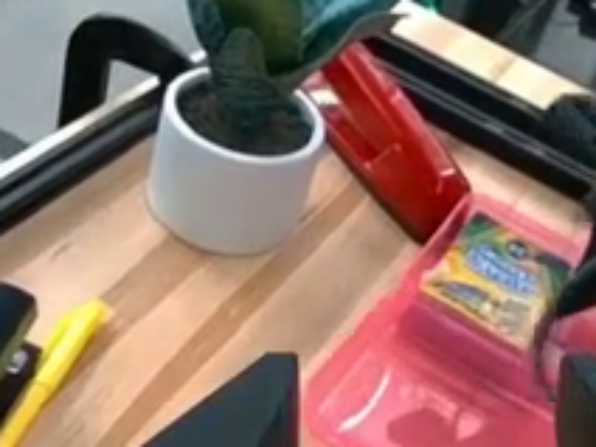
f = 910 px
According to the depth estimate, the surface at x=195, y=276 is 21.4 in from the camera.
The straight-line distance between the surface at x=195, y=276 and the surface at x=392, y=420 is 5.7 in.
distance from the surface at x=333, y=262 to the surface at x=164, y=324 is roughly 4.9 in
